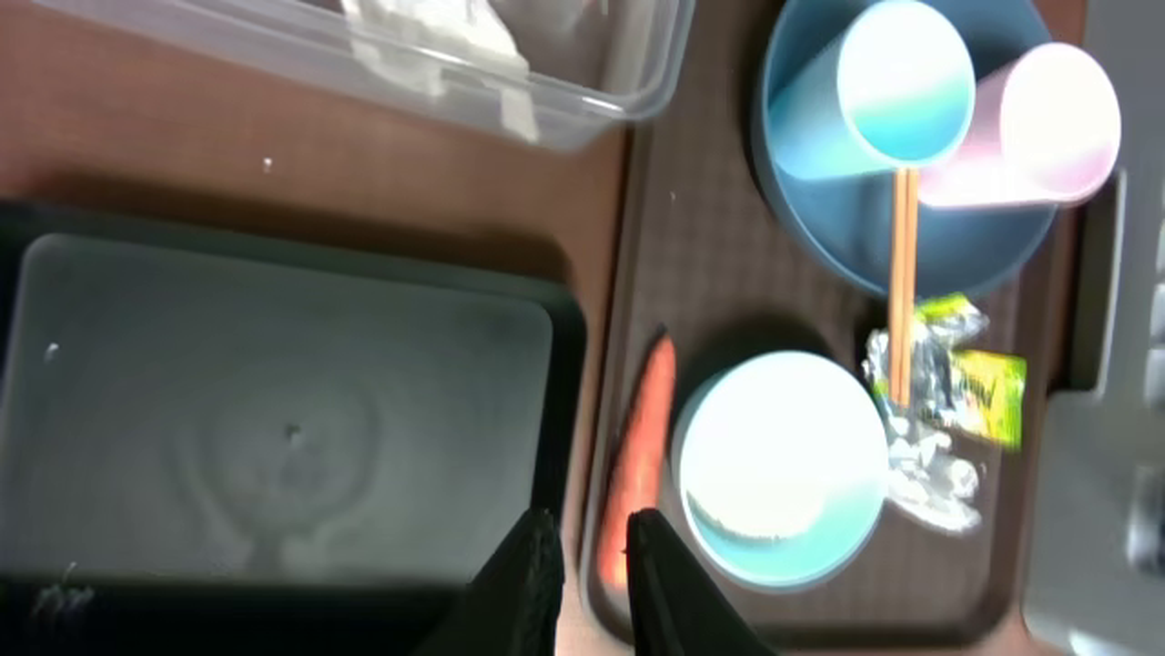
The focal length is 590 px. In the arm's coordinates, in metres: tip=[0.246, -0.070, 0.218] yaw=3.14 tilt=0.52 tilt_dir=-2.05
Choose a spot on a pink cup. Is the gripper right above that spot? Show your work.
Pink cup: pixel (1033, 157)
Spot straight below the gripper: (476, 394)
Gap right in the image ≈ 0.276 m
Gap up in the image ≈ 0.125 m
Image right, in the arm's axes = (cos(yaw), sin(yaw)) = (cos(3.14), sin(3.14)) = (-1.000, 0.002)
Image up, in the arm's axes = (-sin(yaw), cos(yaw)) = (-0.002, -1.000)
Move = gap right * image right + gap up * image up = 0.276 * (-1.000, 0.002) + 0.125 * (-0.002, -1.000) = (-0.276, -0.124) m
Goal = tip + move = (0.246, -0.070) + (-0.276, -0.124) = (-0.030, -0.194) m
Length of the move = sqrt((-0.276)^2 + (-0.124)^2) = 0.303 m
Lined up (within 0.02 m)? 0.303 >= 0.02, so no
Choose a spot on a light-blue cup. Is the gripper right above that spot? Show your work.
Light-blue cup: pixel (871, 112)
Spot straight below the gripper: (476, 394)
Gap right in the image ≈ 0.197 m
Gap up in the image ≈ 0.149 m
Image right, in the arm's axes = (cos(yaw), sin(yaw)) = (cos(3.14), sin(3.14)) = (-1.000, 0.002)
Image up, in the arm's axes = (-sin(yaw), cos(yaw)) = (-0.002, -1.000)
Move = gap right * image right + gap up * image up = 0.197 * (-1.000, 0.002) + 0.149 * (-0.002, -1.000) = (-0.197, -0.149) m
Goal = tip + move = (0.246, -0.070) + (-0.197, -0.149) = (0.049, -0.219) m
Length of the move = sqrt((-0.197)^2 + (-0.149)^2) = 0.247 m
Lined up (within 0.02 m)? 0.247 >= 0.02, so no
